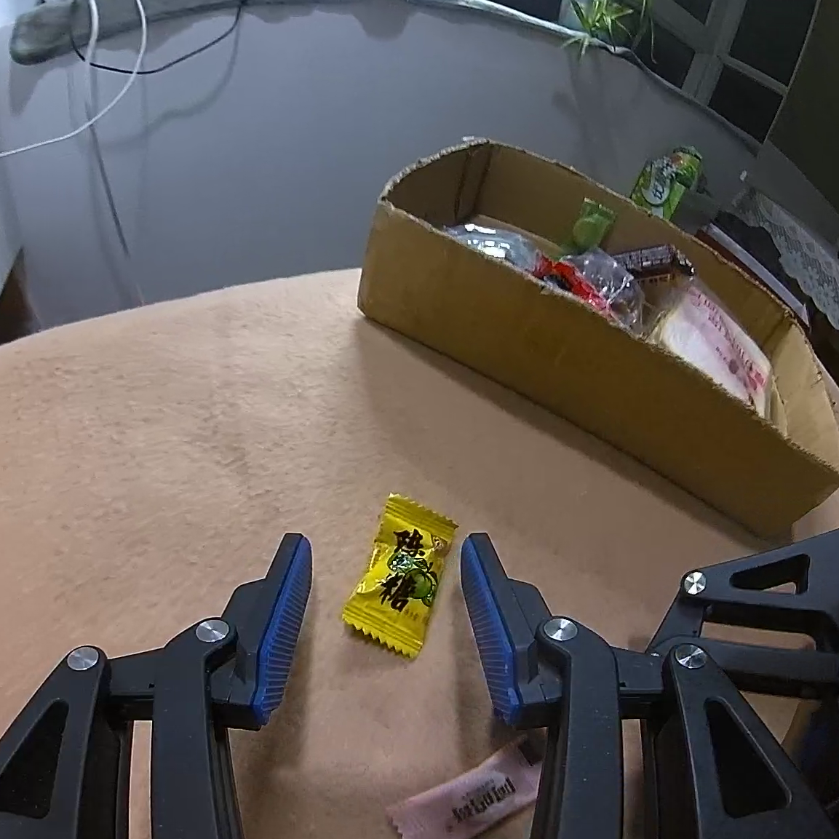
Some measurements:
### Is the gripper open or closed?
The gripper is open.

### How wide does the yellow candy packet @ (401,585) measure? I need it in centimetres. Return JSON.
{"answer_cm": 2.3}

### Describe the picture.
A black gripper with blue pads is over a tan surface with small wrapped items and an open cardboard box holding more packets.

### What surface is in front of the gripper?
A light tan tabletop

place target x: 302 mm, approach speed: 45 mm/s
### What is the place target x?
302 mm

